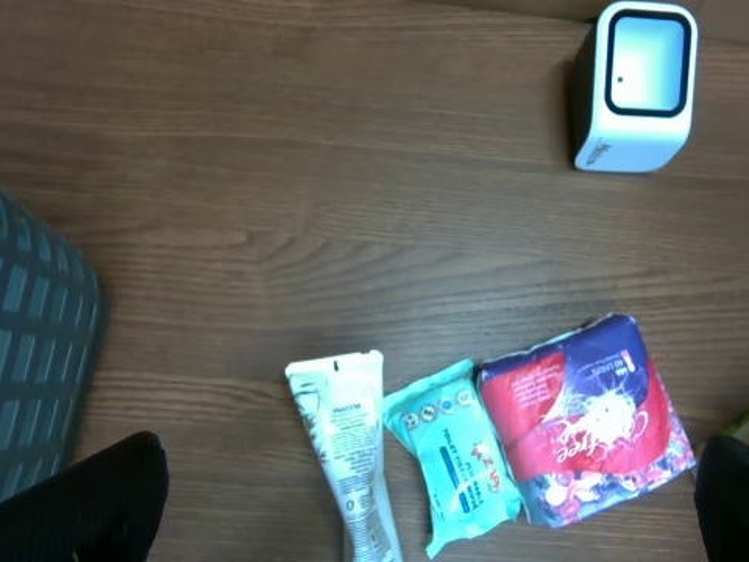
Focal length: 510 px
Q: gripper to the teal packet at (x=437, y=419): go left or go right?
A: Right.
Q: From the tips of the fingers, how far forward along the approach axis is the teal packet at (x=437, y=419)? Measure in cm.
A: 22.9 centimeters.
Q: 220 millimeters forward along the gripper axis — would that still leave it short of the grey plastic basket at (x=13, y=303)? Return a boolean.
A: False
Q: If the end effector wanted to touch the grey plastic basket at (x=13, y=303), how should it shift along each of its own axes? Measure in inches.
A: Left: 9.0 inches / down: 2.4 inches / forward: 6.9 inches.
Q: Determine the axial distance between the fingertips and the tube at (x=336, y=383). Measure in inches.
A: 9.2 inches.
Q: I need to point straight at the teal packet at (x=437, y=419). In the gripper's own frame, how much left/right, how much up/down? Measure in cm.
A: Right: 1.1 centimeters / down: 19.0 centimeters.
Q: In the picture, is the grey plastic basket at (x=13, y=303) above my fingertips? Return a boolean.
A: True.
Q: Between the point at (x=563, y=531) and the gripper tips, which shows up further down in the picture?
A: The point at (x=563, y=531).
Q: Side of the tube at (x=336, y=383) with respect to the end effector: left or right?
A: Left.
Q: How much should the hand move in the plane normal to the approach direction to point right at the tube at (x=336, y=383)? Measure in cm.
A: Left: 6.4 centimeters / down: 15.9 centimeters.
